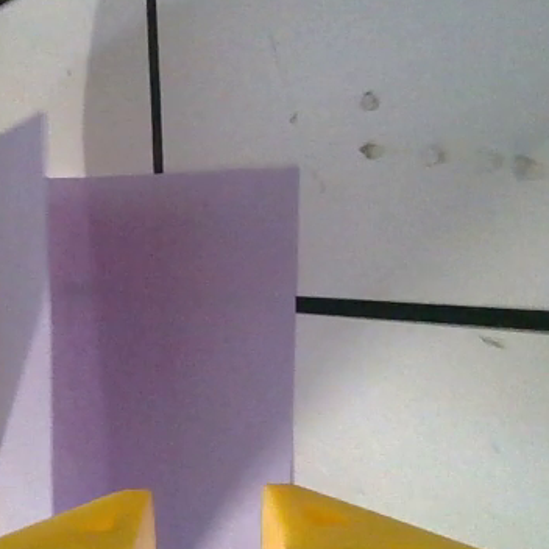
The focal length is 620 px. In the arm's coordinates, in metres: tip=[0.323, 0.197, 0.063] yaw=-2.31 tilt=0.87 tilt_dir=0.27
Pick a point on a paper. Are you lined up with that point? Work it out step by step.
Paper: at (162, 317)
Where the gripper would land, going straight down: (375, 446)
Error right in the picture ≈ -0.063 m
Error up in the picture ≈ 0.024 m
Picture right, in the arm's axes = (cos(yaw), sin(yaw)) = (cos(-2.31), sin(-2.31)) = (-0.674, -0.739)
Picture up, in the arm's axes = (-sin(yaw), cos(yaw)) = (0.739, -0.674)
Move = error right × picture right + error up × picture up = -0.063 × (-0.674, -0.739) + 0.024 × (0.739, -0.674) = (0.060, 0.030) m
Goal = tip + move = (0.323, 0.197) + (0.060, 0.030) = (0.383, 0.227) m
Length of the move = √(0.060² + 0.030²) = 0.067 m
Lined up (within 0.02 m)? 0.067 ≥ 0.02, so no
